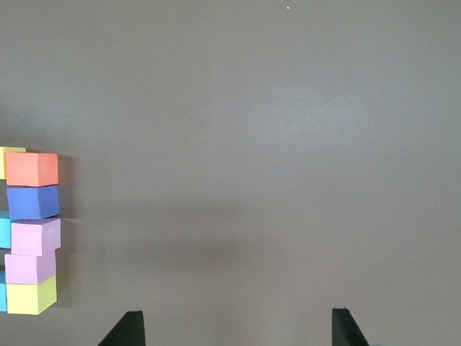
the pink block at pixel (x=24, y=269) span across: 5.6 cm
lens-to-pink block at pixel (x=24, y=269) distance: 61.3 cm
